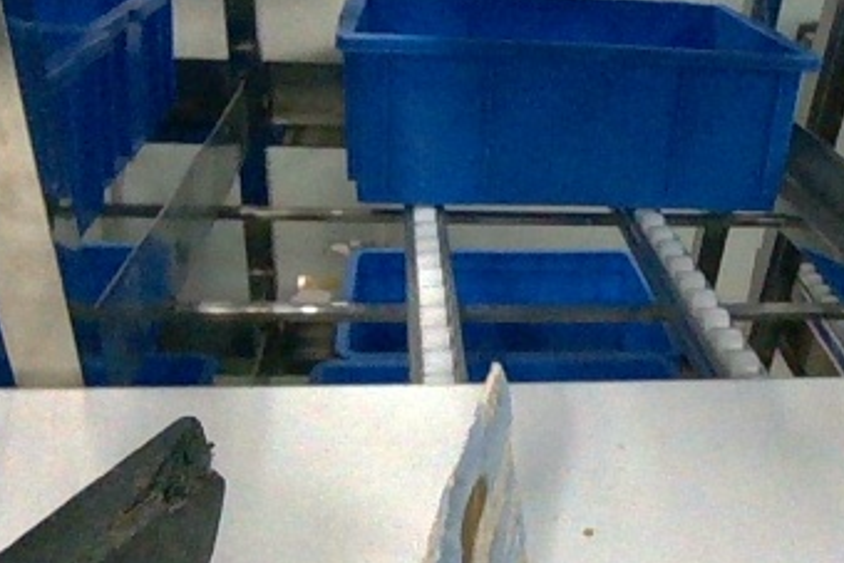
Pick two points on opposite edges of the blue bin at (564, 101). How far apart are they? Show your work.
Real span: about 45.2 cm
Edge pixels: (346, 93), (792, 110)
Apparent span = sqrt((792 - 346)^2 + (110 - 93)^2) = 446 px
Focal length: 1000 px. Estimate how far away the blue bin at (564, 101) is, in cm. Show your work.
Distance from the camera = focal length * real span / apparent span = 1000 * 45.2 / 446 = 101.3 cm
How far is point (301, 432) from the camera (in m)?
0.544
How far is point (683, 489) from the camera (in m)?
0.536
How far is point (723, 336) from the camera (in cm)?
78.8
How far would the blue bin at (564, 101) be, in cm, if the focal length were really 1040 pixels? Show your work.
Distance from the camera = focal length * real span / apparent span = 1040 * 45.2 / 446 = 105.4 cm
